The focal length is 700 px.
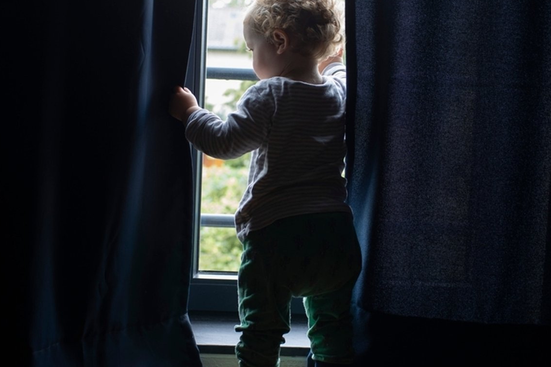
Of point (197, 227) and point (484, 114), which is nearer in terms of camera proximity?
point (484, 114)

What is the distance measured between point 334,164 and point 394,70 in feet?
0.74

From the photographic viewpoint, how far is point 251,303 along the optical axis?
1.40 meters

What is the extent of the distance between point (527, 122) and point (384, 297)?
454mm

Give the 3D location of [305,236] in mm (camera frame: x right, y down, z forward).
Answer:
(58, 105, 1375)

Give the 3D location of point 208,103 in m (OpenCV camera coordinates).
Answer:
(-0.16, -0.19, 1.68)

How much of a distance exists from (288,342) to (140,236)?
16.9 inches

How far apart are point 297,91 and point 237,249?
0.62 metres

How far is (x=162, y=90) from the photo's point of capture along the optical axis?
1.41 m

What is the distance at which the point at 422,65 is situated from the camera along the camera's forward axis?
140 centimetres

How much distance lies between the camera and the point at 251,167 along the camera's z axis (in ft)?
4.83

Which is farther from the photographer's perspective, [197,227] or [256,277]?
[197,227]

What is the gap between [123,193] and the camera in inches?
54.1

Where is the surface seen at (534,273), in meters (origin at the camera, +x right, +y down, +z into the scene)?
(0.53, 0.18, 1.41)

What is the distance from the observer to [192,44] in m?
1.62

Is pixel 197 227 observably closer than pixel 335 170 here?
No

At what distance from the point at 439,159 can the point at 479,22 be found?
282 millimetres

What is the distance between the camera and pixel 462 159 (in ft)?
4.64

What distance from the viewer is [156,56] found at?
1401 mm

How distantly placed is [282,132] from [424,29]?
1.15ft

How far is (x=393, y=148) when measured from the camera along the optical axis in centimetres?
141
